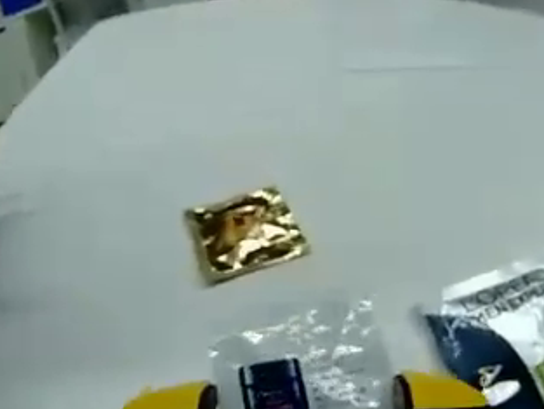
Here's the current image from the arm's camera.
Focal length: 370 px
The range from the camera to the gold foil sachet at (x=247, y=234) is 223 millimeters.
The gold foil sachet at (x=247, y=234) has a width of 63 millimeters.
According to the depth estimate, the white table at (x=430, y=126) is 322 millimeters from the camera.
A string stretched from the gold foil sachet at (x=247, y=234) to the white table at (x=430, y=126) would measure 205 millimeters.
